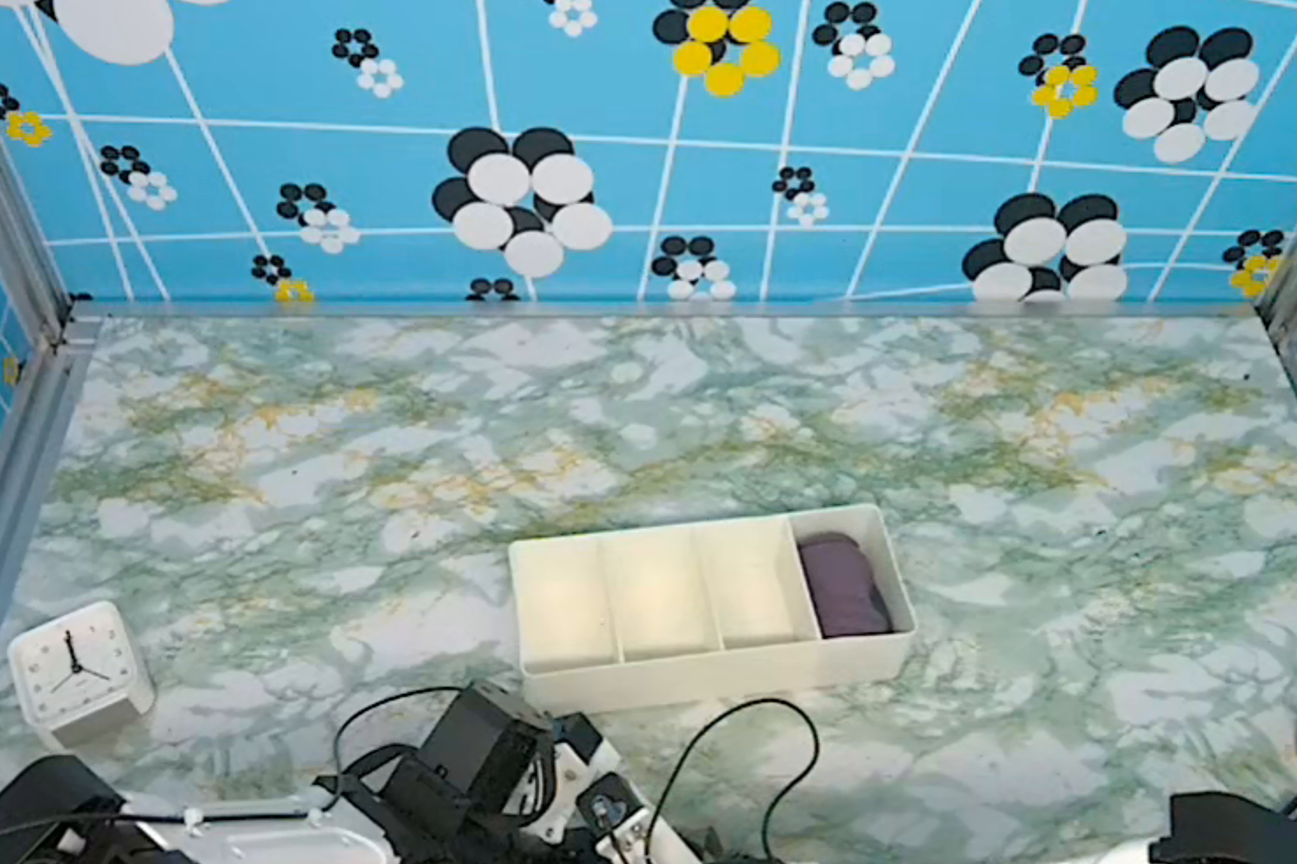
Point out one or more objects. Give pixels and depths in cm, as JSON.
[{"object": "purple rolled sock", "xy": [843, 585], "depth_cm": 97.0}]
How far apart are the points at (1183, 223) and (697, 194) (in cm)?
45.1
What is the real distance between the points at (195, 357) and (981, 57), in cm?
73.8
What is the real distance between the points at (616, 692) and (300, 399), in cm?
42.1
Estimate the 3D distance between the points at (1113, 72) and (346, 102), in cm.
64.2
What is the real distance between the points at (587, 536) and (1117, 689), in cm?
42.4
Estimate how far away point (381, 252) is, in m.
1.23
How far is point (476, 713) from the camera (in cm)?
73.4
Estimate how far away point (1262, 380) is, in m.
1.17
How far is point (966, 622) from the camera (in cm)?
101.4
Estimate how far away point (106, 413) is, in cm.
114.9
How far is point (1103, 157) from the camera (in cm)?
113.2
